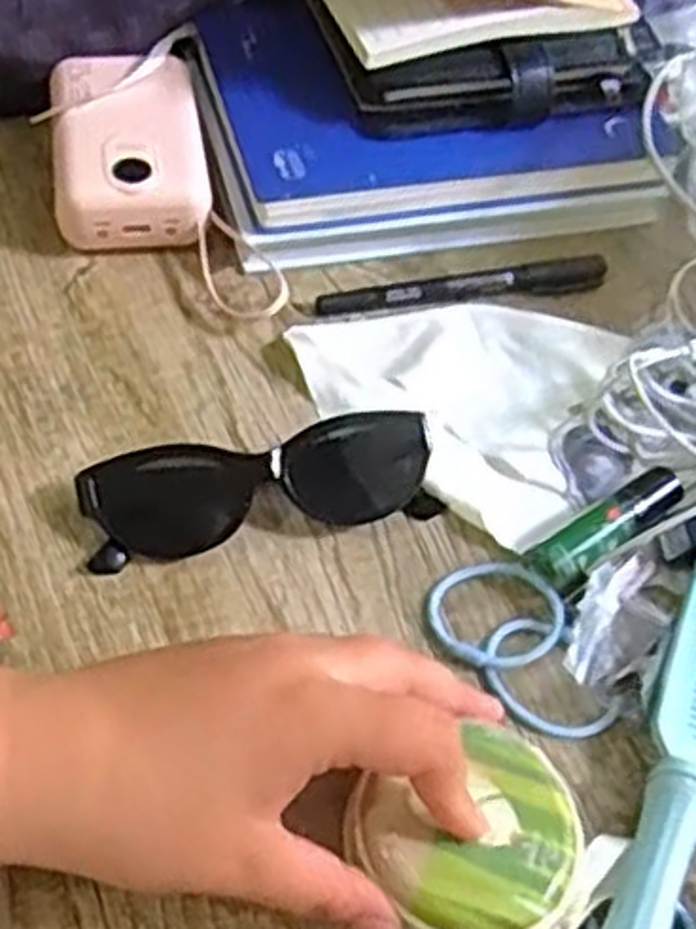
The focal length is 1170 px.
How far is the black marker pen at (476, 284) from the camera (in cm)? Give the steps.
Opposite edges: (311, 306), (607, 271)
Actual size across the view ≈ 13.7 cm
Size in the image = √((607 - 311)² + (306 - 271)²) = 298 px
Distance = focal length × actual size / size in the image = 1170 × 13.7 / 298 = 53.8 cm
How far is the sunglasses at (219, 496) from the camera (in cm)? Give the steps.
Opposite edges: (80, 513), (431, 449)
Actual size across the view ≈ 14.0 cm
Size in the image = √((431 - 80)² + (513 - 449)²) = 357 px
Distance = focal length × actual size / size in the image = 1170 × 14.0 / 357 = 45.9 cm
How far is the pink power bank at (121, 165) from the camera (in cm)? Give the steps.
Opposite edges: (131, 56), (131, 250)
Actual size across the view ≈ 9.2 cm
Size in the image = 250 - 56 = 194 px
Distance = focal length × actual size / size in the image = 1170 × 9.2 / 194 = 55.5 cm
